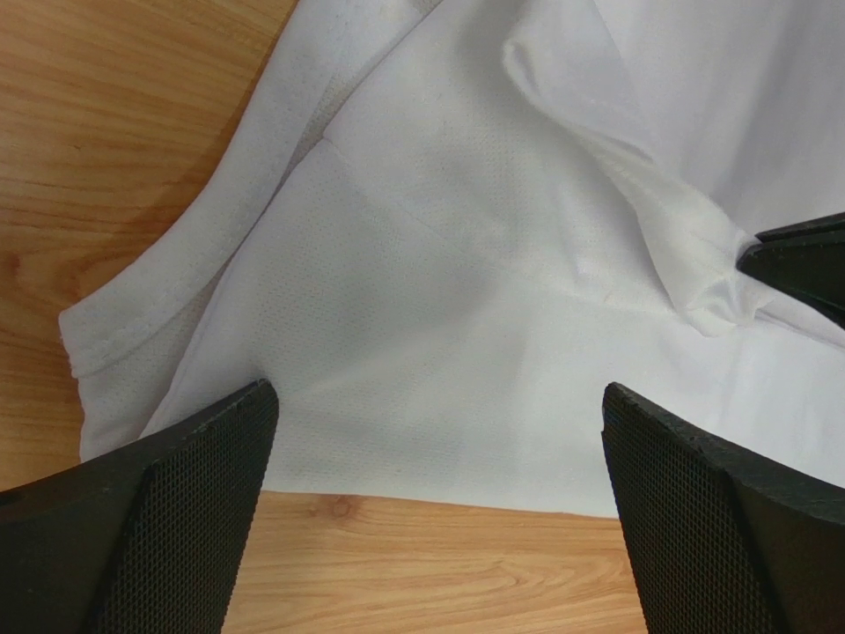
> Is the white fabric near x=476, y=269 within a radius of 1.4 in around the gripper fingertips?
no
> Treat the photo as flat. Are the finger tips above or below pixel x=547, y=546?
above
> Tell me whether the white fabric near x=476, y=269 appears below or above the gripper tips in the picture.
above
